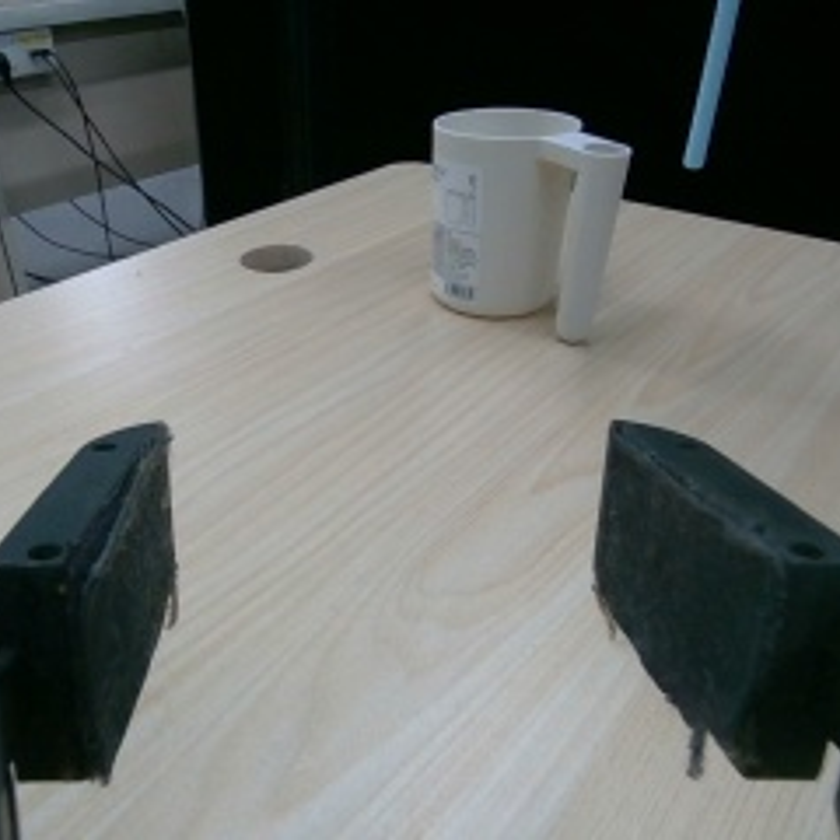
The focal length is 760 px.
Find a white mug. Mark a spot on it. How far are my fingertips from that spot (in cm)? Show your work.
Where the fingertips would meet: at (390, 470), depth ≈ 11.4 cm
White mug: at (530, 176), depth ≈ 36.8 cm
Ahead = object depth - fingertip depth = 36.8 - 11.4 = 25.4 cm
Right of the fingertips ≈ 9.0 cm
Down from the fingertips ≈ -12.6 cm
Straight-line distance = √(ahead² + right² + down²) = √(25.4² + 9.0² + (-12.6)²) = 29.7 cm
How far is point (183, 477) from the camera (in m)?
0.31
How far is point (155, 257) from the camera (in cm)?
51.9
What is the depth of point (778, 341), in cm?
39.4
